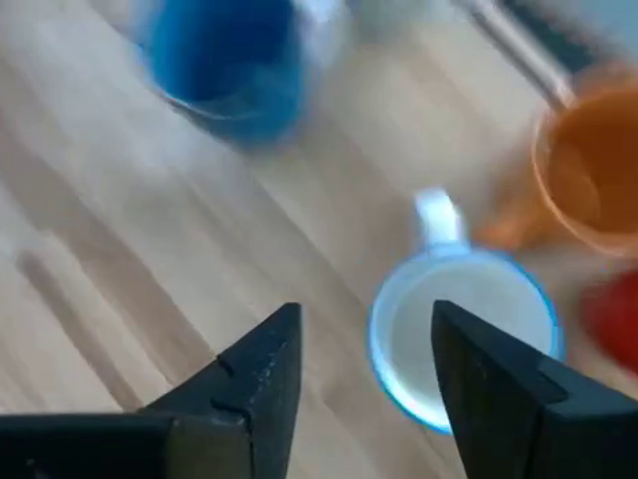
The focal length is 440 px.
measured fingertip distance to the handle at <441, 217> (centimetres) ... 11.6
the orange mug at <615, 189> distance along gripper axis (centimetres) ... 17.4
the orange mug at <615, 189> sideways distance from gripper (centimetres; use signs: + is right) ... +17.0
